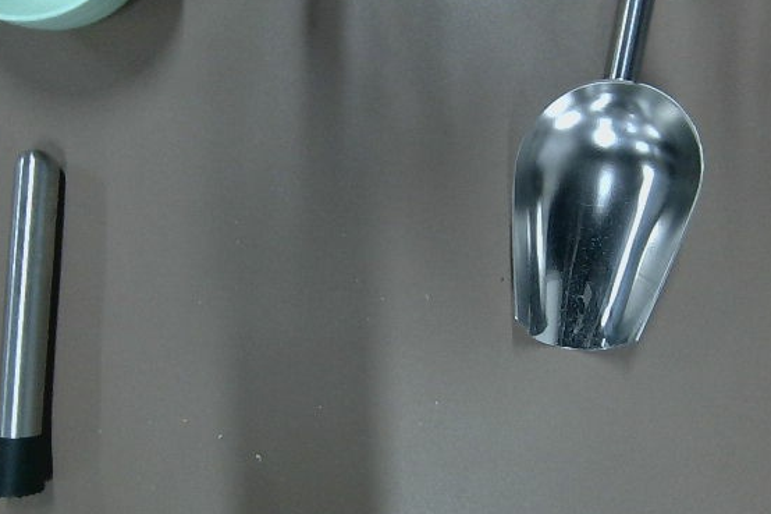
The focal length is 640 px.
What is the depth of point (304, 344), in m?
0.39
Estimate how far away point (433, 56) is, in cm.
38.3
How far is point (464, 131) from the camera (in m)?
0.38
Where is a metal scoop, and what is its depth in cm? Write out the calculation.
Pixel: (607, 178)
Opposite edges: (533, 128), (698, 183)
Size in the image = √((698 − 533)² + (183 − 128)²) = 174 px
Physical size ≈ 9.0 cm
Depth = focal length × physical size / size in the image = 640 × 9.0 / 174 = 33.1 cm
